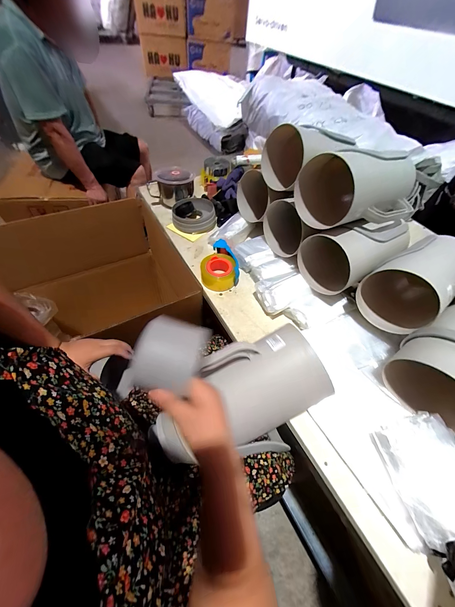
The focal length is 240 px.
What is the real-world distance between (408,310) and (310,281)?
0.858 feet

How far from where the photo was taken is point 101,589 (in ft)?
0.528

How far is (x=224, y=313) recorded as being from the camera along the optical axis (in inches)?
25.53

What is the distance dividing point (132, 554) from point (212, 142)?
276.3cm

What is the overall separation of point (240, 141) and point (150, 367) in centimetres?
254.2

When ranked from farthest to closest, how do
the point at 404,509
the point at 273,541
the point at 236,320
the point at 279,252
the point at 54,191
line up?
1. the point at 54,191
2. the point at 273,541
3. the point at 279,252
4. the point at 236,320
5. the point at 404,509

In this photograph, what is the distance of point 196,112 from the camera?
2.257 metres

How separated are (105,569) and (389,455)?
46.6 cm

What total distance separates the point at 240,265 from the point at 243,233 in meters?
0.123

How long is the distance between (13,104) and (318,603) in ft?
7.226

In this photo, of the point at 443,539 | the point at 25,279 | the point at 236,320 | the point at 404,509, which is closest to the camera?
the point at 443,539

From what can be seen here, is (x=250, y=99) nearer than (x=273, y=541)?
No

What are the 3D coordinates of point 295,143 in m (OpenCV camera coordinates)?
(0.185, -0.440, 0.646)

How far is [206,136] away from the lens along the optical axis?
2.332 metres

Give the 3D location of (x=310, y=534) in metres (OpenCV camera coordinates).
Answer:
(0.255, 0.705, 0.732)

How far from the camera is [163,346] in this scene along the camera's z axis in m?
0.312

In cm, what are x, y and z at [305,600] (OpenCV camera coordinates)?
(24.7, 93.6, 75.6)

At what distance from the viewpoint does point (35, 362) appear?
0.793 feet

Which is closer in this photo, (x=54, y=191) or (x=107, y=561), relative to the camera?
(x=107, y=561)

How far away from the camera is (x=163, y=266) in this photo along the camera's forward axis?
1.125 m

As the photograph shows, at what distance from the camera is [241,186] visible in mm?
810

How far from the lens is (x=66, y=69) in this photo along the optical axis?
1112 mm
